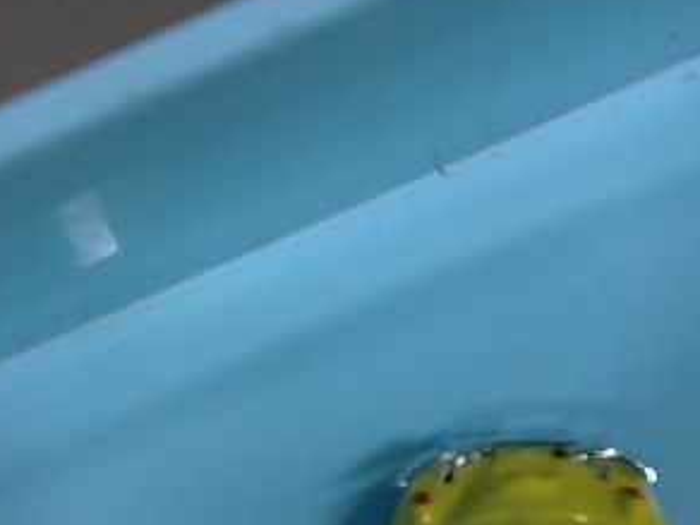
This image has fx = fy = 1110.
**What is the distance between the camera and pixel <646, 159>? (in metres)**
It's about 0.184 m away.

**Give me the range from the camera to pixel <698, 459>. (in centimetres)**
Around 18.5 cm.

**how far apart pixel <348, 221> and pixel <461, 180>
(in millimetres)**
Looks like 20 mm.

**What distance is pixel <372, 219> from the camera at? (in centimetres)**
Roughly 18.8 cm from the viewpoint.

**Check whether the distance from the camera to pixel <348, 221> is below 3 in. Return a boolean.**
False

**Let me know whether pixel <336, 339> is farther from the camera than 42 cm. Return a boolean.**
False

